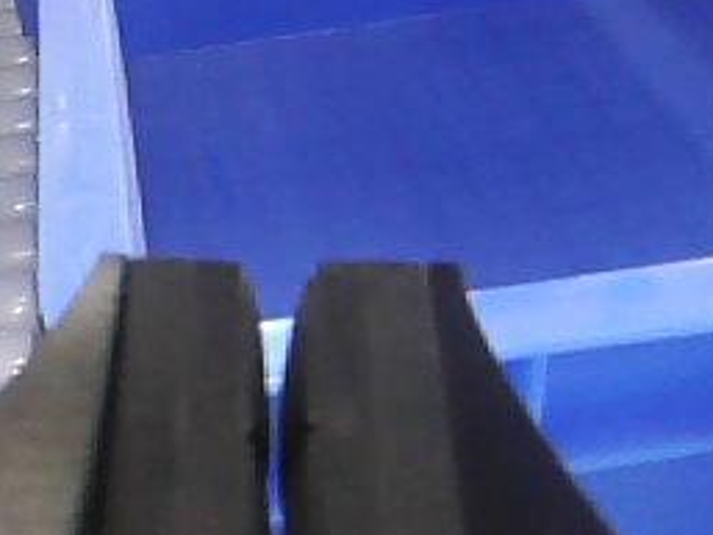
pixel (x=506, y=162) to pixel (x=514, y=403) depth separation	42.9 cm.
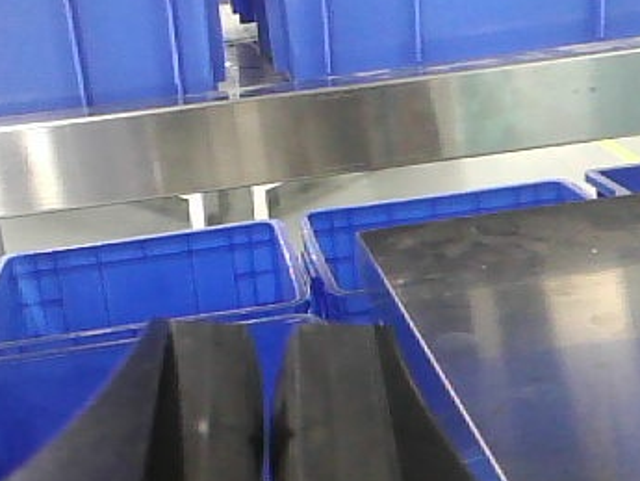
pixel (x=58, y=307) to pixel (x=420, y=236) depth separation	72.2 cm.
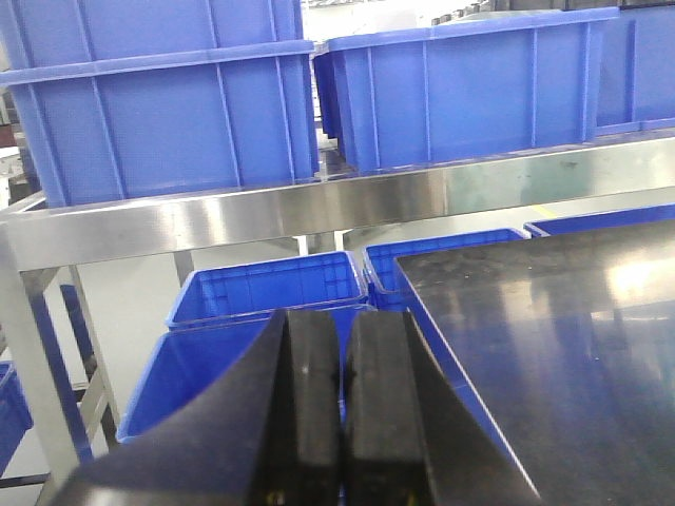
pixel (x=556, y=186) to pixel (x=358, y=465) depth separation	53.0 cm.
